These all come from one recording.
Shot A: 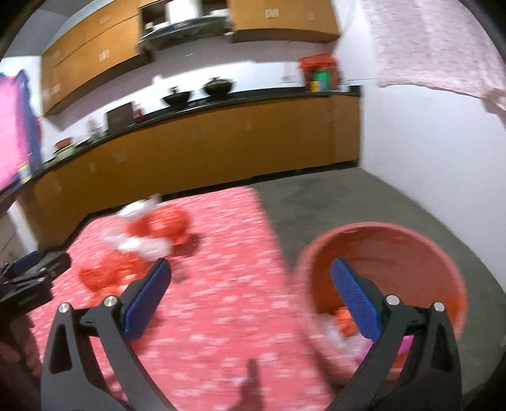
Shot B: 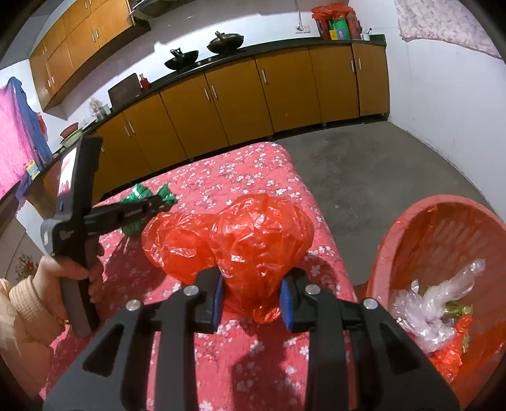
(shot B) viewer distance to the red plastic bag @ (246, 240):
0.3 ft
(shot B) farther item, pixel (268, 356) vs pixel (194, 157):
pixel (194, 157)
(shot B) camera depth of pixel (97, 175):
5.1 ft
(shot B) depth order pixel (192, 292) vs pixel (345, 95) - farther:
pixel (345, 95)
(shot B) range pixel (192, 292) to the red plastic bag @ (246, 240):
0.1 ft
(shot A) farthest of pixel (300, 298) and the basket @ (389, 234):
the basket @ (389, 234)
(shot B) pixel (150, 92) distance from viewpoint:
3.8 ft
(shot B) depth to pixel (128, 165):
5.0 ft
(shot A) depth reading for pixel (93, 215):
5.4 ft
